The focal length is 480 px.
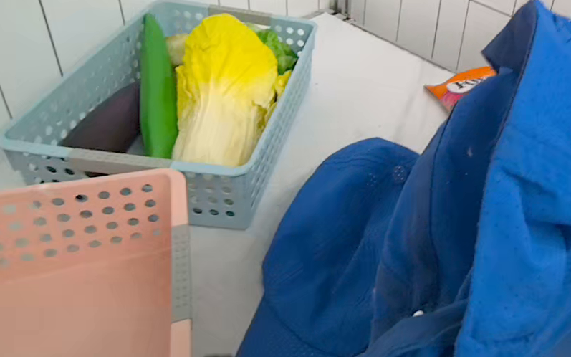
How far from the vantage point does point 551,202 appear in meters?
0.13

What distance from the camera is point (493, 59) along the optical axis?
0.17 meters

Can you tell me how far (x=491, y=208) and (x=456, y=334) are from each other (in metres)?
0.05

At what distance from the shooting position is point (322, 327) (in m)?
0.39

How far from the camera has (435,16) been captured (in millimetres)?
756

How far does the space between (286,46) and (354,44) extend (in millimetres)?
172

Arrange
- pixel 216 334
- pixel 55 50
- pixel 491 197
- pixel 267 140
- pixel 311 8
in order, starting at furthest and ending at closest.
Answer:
1. pixel 311 8
2. pixel 55 50
3. pixel 267 140
4. pixel 216 334
5. pixel 491 197

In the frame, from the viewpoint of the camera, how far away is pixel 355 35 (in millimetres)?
782

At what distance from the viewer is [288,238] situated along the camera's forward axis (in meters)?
0.43

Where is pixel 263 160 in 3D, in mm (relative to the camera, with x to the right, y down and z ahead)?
(-17, -17, 509)

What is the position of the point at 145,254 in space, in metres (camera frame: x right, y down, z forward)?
(-0.111, 0.057, 0.498)

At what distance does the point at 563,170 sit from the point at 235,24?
0.47 metres

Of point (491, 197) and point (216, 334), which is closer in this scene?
point (491, 197)

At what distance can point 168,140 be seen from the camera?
22.03 inches

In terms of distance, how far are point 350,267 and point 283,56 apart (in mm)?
295

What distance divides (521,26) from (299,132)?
45.8 cm

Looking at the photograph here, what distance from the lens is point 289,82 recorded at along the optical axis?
554 mm

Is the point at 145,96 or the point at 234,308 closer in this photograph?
the point at 234,308

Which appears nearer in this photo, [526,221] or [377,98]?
[526,221]

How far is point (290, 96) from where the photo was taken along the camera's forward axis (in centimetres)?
57.2

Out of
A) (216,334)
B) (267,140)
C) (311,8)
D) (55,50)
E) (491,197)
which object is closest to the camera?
(491,197)

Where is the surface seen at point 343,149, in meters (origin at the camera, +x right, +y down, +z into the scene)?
(0.052, -0.024, 0.441)

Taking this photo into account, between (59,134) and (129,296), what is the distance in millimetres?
180
